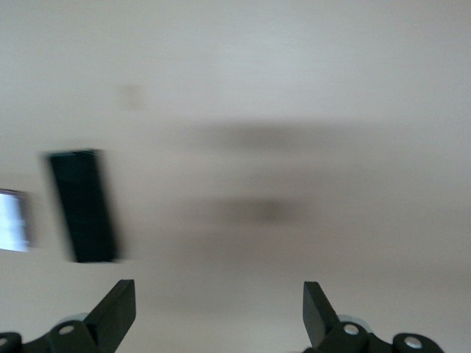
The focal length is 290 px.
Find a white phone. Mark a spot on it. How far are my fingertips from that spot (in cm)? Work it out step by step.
Where the fingertips would meet: at (219, 287), depth ≈ 16.4 cm
White phone: at (14, 220), depth ≈ 38.9 cm
Ahead = object depth - fingertip depth = 38.9 - 16.4 = 22.5 cm
Right of the fingertips ≈ -29.7 cm
Down from the fingertips ≈ -0.5 cm
Total distance = sqrt(ahead^2 + right^2 + down^2) = sqrt(22.5^2 + (-29.7)^2 + (-0.5)^2) = 37.3 cm
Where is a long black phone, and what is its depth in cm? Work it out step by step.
Location: (84, 206)
Opposite edges: (71, 151), (95, 262)
Size in pixels = sqrt((95 - 71)^2 + (262 - 151)^2) = 114 px
Real size ≈ 15.8 cm
Distance from the camera = focal length * real size / size in pixels = 290 * 15.8 / 114 = 40.2 cm
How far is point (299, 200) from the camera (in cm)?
35.3
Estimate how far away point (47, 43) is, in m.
0.326
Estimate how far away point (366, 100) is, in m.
0.313
